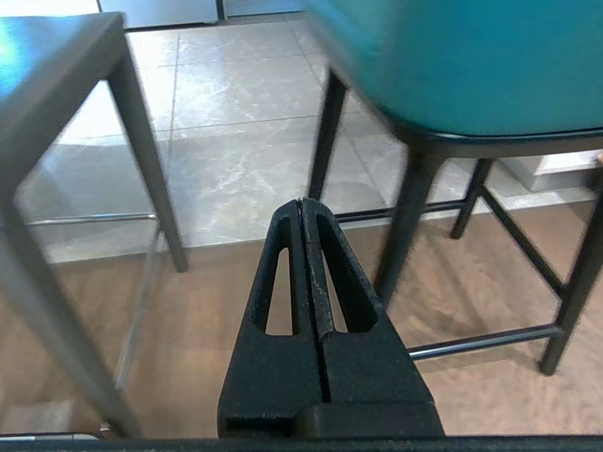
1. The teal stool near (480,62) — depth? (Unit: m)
0.33
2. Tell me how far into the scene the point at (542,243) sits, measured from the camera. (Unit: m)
1.07
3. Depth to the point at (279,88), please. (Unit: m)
1.70
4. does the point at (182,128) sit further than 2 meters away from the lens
No
